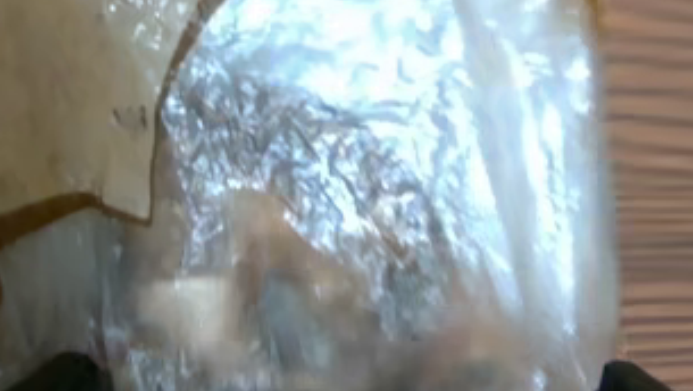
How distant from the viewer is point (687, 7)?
0.141m

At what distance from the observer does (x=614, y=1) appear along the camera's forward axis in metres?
0.136

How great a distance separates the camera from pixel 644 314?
0.158 meters

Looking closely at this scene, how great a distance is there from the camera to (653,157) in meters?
0.148

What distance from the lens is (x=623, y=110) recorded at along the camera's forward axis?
14.3 cm

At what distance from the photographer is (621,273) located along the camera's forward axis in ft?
0.502

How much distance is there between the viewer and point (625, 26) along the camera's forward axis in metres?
0.138

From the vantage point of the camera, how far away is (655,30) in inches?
5.51
